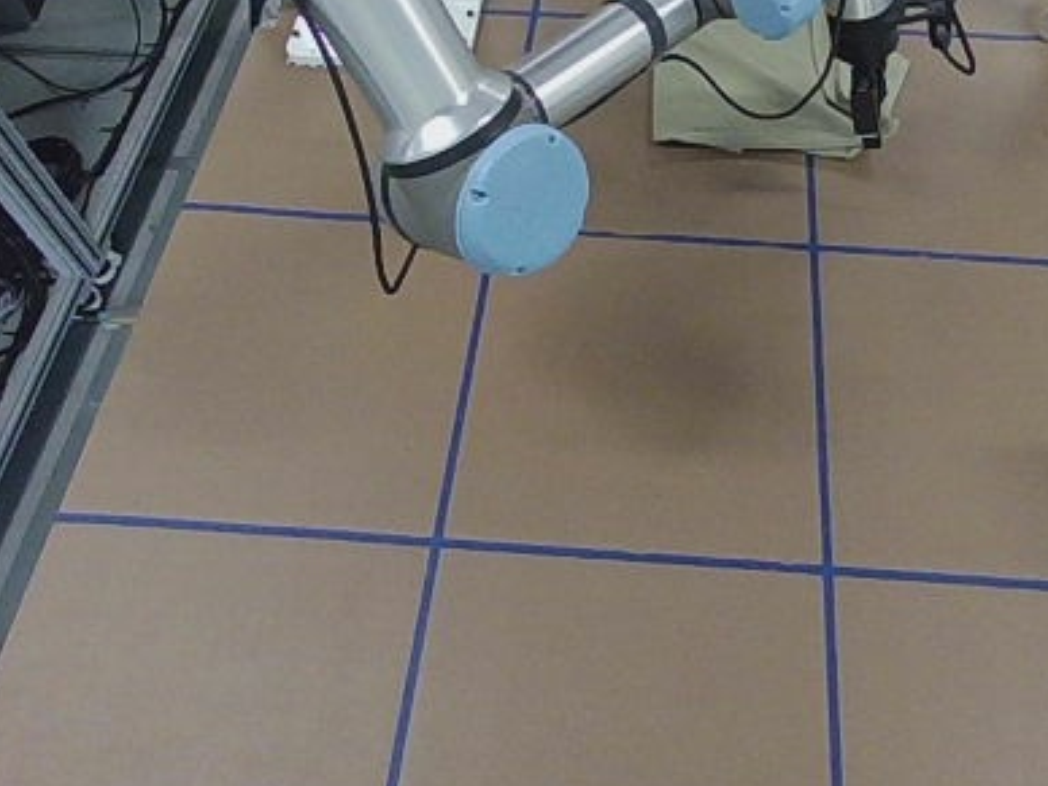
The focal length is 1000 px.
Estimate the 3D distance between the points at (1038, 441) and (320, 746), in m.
0.788
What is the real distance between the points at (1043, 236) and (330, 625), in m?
0.938
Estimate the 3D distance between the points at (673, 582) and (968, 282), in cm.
51.5
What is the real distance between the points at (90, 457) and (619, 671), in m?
0.607
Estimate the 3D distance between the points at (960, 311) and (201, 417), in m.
0.874
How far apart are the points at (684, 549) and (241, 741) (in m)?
0.448
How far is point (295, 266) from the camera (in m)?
1.217
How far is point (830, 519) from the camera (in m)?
1.036
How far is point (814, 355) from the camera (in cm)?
114.5
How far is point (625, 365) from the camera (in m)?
1.135
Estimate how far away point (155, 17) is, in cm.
246.3
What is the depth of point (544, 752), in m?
0.910
